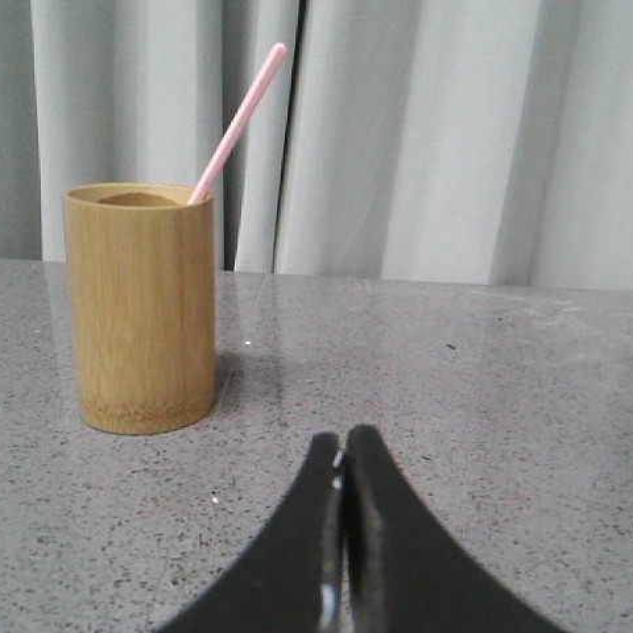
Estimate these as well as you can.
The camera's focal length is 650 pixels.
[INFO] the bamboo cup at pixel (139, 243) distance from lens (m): 0.323
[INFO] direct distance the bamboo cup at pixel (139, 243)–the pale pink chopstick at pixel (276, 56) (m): 0.128
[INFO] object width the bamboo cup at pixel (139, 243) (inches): 2.9
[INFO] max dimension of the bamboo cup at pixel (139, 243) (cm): 14.6
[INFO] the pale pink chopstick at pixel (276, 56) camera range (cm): 35.7
